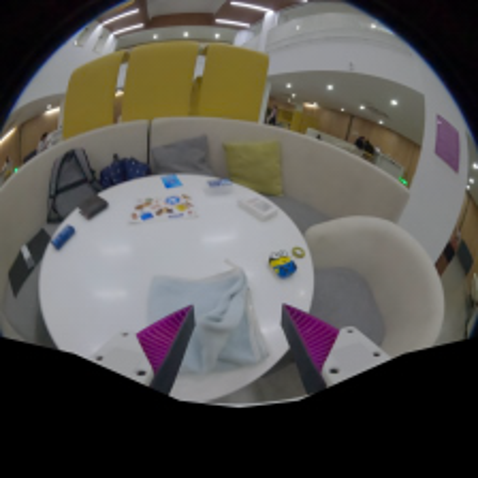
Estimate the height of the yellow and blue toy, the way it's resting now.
About 0.030 metres
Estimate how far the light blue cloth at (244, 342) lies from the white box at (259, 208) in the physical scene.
About 0.424 metres
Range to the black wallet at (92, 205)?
About 0.481 metres
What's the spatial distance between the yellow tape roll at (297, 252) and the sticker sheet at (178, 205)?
About 0.393 metres
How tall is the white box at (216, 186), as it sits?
About 0.038 metres
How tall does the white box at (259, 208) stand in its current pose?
About 0.023 metres
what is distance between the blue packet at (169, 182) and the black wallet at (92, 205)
About 0.330 metres
